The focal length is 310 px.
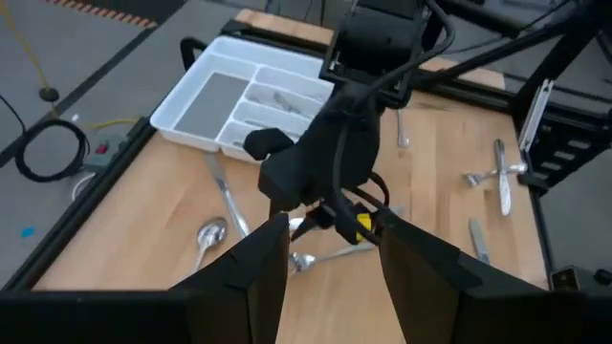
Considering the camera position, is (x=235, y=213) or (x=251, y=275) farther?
(x=235, y=213)

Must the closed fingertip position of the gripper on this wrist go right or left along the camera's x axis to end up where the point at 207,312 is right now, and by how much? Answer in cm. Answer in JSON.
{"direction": "left", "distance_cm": 2.3}

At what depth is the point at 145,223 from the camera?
1.545 feet

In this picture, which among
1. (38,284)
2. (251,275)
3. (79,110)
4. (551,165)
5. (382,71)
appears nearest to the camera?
(251,275)

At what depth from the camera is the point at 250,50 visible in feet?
2.28

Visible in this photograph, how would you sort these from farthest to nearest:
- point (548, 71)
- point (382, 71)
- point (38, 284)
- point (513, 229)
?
point (548, 71) → point (513, 229) → point (38, 284) → point (382, 71)

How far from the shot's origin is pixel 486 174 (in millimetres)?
609

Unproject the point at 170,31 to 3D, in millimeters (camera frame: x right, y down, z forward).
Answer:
(-978, -1023, 2183)

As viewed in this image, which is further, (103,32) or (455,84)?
(103,32)

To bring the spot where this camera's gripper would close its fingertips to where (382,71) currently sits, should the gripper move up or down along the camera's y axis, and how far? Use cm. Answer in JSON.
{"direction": "up", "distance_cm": 11.3}

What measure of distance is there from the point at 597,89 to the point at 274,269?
124.95 inches

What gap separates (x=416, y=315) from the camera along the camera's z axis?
0.254 feet

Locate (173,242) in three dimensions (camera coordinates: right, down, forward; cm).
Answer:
(-20.1, 10.0, 46.0)

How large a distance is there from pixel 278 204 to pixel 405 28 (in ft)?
0.64

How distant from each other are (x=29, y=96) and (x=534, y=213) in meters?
2.31

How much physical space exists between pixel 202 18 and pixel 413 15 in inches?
96.84

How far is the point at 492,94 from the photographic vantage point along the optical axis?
74.9cm

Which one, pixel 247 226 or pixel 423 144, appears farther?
pixel 423 144

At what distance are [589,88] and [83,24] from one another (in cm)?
367.1

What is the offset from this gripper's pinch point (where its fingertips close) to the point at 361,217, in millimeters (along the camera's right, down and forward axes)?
(49, 27, 231)

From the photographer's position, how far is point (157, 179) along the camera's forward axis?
0.52 meters

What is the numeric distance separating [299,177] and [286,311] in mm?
231

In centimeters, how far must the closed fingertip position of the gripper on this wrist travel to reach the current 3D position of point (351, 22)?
22.1

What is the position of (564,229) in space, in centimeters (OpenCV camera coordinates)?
(129.0, 27.6, 154.3)

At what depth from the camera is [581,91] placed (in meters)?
2.26

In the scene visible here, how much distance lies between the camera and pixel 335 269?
0.47 metres

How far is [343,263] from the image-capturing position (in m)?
0.47
